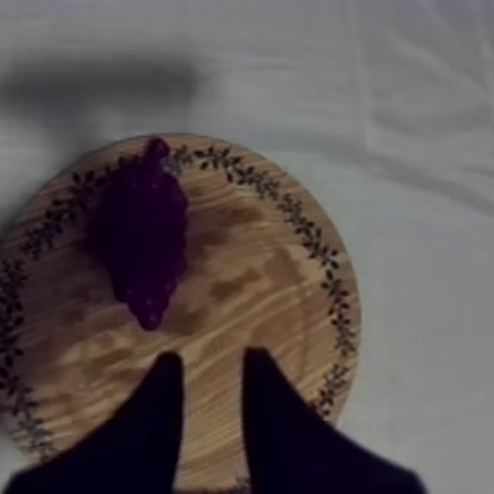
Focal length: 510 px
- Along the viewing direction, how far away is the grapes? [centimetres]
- Estimated at 32.8cm.
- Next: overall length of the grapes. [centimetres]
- It's 11.3cm long.
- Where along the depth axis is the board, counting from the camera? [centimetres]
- Close to 40.7cm.
